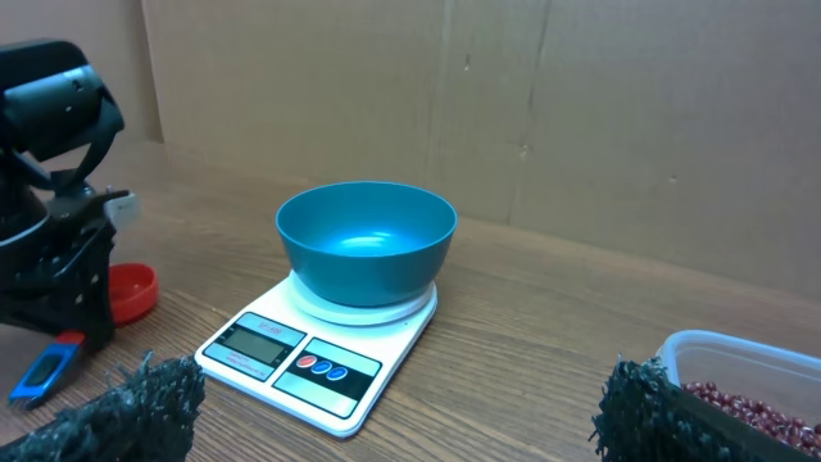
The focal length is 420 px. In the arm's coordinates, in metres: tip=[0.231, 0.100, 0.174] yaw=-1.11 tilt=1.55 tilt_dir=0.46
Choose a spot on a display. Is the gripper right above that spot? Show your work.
Display: at (249, 344)
Spot straight below the gripper: below the image
Gap right in the image: about -0.122 m
Gap up in the image: about 0.199 m
Image right, in the arm's axes = (cos(yaw), sin(yaw)) = (cos(-1.11), sin(-1.11)) = (0.445, -0.896)
Image up, in the arm's axes = (-sin(yaw), cos(yaw)) = (0.896, 0.445)
Move = gap right * image right + gap up * image up = -0.122 * (0.445, -0.896) + 0.199 * (0.896, 0.445) = (0.124, 0.198) m
Goal = tip + move = (0.231, 0.100) + (0.124, 0.198) = (0.355, 0.298) m
Distance to move = sqrt(0.124^2 + 0.198^2) = 0.234 m
Lined up (within 0.02 m)? 0.234 >= 0.02, so no
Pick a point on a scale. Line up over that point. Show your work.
Scale: at (305, 352)
Spot straight below the gripper: below the image
Gap right in the image: about -0.073 m
Gap up in the image: about 0.192 m
Image right, in the arm's axes = (cos(yaw), sin(yaw)) = (cos(-1.11), sin(-1.11)) = (0.445, -0.896)
Image up, in the arm's axes = (-sin(yaw), cos(yaw)) = (0.896, 0.445)
Move = gap right * image right + gap up * image up = -0.073 * (0.445, -0.896) + 0.192 * (0.896, 0.445) = (0.140, 0.151) m
Goal = tip + move = (0.231, 0.100) + (0.140, 0.151) = (0.371, 0.251) m
Distance to move = sqrt(0.140^2 + 0.151^2) = 0.206 m
Lined up before moving (within 0.02 m)? 0.206 >= 0.02, so no
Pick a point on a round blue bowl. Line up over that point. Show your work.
Round blue bowl: at (366, 230)
Spot straight below the gripper: below the image
Gap right in the image: about -0.040 m
Gap up in the image: about 0.351 m
Image right, in the arm's axes = (cos(yaw), sin(yaw)) = (cos(-1.11), sin(-1.11)) = (0.445, -0.896)
Image up, in the arm's axes = (-sin(yaw), cos(yaw)) = (0.896, 0.445)
Move = gap right * image right + gap up * image up = -0.040 * (0.445, -0.896) + 0.351 * (0.896, 0.445) = (0.297, 0.192) m
Goal = tip + move = (0.231, 0.100) + (0.297, 0.192) = (0.528, 0.292) m
Distance to move = sqrt(0.297^2 + 0.192^2) = 0.354 m
Lined up before moving (within 0.02 m)? 0.354 >= 0.02, so no
